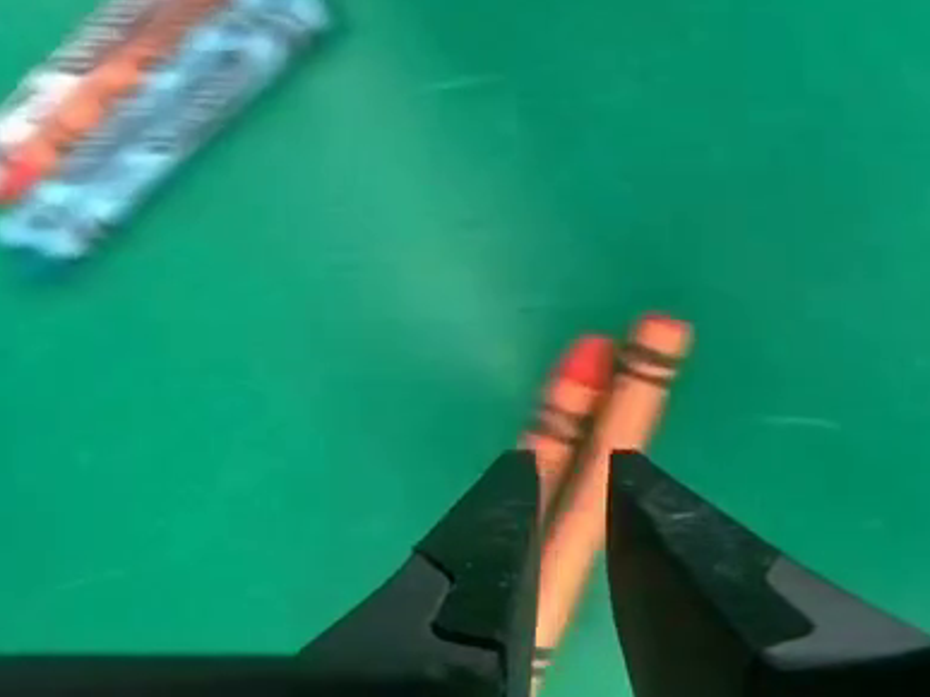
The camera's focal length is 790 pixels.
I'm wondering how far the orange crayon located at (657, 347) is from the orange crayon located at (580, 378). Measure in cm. 1.6 centimetres
